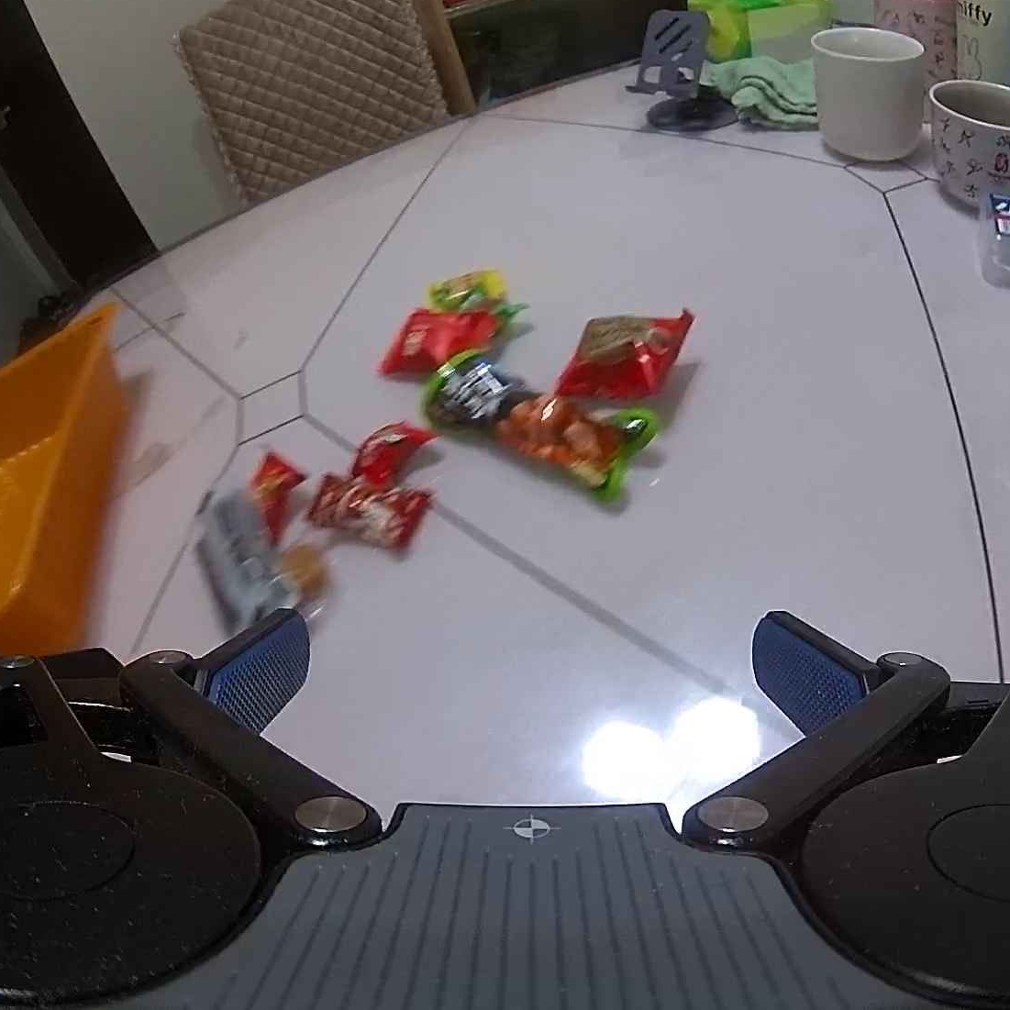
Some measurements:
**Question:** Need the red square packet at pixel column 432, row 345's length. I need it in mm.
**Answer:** 70 mm

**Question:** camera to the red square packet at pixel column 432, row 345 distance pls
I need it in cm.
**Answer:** 35.7 cm

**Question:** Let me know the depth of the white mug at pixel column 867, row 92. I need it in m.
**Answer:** 0.379 m

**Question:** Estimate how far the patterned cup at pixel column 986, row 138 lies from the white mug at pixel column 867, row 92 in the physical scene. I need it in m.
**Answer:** 0.099 m

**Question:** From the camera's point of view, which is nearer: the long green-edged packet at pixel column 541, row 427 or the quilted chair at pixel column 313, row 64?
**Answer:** the long green-edged packet

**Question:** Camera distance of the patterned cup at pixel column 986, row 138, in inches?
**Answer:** 12.2 in

